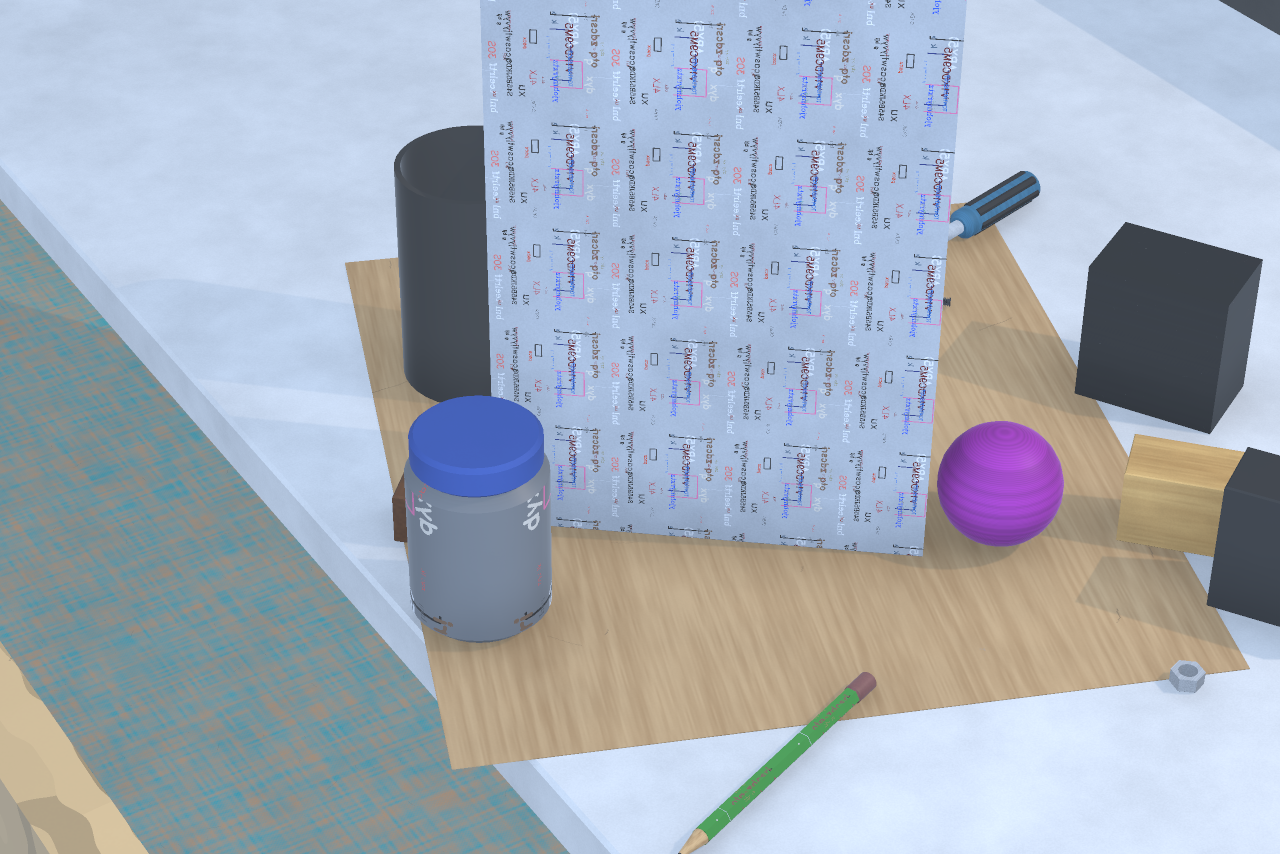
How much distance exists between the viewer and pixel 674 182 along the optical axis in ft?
3.918

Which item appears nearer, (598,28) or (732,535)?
(598,28)

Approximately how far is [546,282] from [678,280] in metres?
0.057

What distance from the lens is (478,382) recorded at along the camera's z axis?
4.515 ft

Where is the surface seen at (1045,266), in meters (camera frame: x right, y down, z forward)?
(0.212, -0.084, 1.495)

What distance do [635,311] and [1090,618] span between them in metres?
0.241

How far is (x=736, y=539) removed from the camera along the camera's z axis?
51.07 inches

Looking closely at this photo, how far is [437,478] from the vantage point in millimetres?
1189

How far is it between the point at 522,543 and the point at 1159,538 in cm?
29.7

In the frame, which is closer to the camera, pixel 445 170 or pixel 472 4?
pixel 445 170

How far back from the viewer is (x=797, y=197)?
1191 millimetres

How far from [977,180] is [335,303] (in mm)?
364

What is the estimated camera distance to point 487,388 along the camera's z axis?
1378 millimetres

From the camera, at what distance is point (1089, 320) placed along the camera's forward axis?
1371 mm

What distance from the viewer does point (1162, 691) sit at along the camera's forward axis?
1.215m

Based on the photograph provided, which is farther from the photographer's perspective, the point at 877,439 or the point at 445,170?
the point at 445,170

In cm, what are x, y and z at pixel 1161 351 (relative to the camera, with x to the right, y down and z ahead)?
(24.8, -3.6, 136.0)
